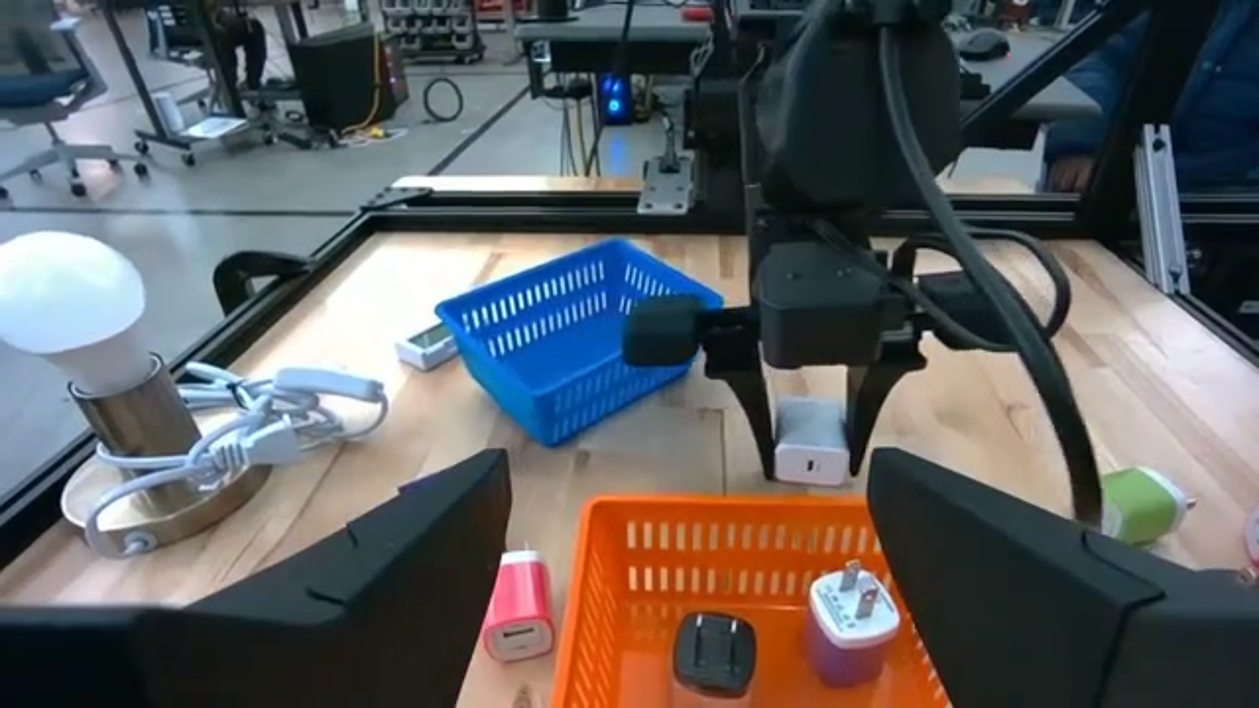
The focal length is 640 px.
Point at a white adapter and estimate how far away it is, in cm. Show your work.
Position in the image: (811, 453)
Edge pixels: (778, 442), (844, 442)
Size in pixels = 844 - 778 = 66 px
Real size ≈ 3.5 cm
Distance = focal length · real size / size in pixels = 640 · 3.5 / 66 = 33.9 cm
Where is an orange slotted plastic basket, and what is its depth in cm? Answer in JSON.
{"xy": [679, 553], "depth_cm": 26.9}
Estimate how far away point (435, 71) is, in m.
5.13
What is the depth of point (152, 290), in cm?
255.9
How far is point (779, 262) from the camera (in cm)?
25.3
